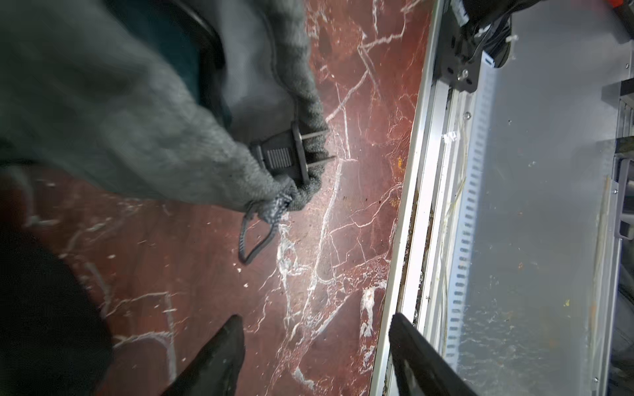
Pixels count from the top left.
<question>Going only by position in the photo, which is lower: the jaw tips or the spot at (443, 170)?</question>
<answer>the jaw tips</answer>
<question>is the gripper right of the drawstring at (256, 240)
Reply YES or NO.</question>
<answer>YES</answer>
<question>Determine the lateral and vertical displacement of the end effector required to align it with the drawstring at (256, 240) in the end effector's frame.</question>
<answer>5.6 cm left, then 4.0 cm down</answer>
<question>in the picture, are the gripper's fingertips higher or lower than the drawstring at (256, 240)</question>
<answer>lower</answer>
